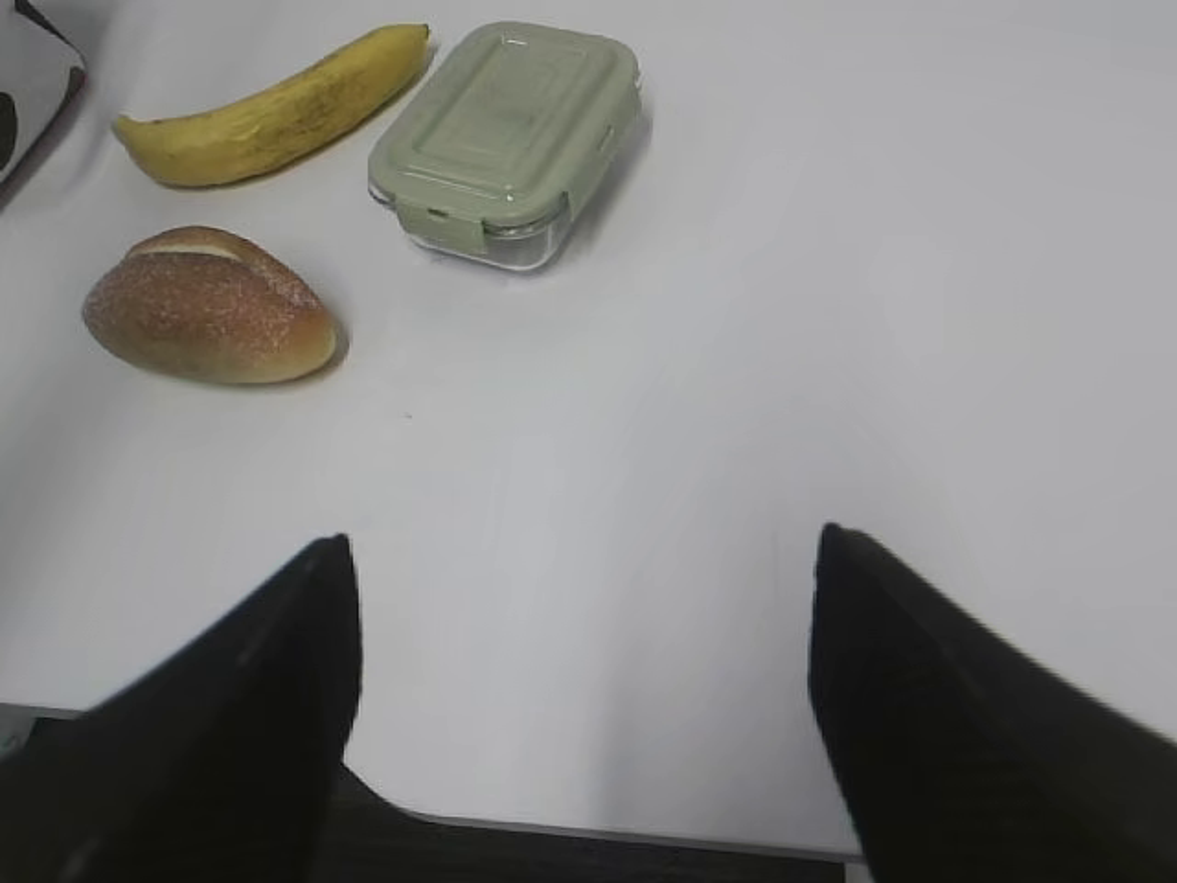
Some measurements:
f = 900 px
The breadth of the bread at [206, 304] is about 6.8 centimetres.
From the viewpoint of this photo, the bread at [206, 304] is 38.6 centimetres away.
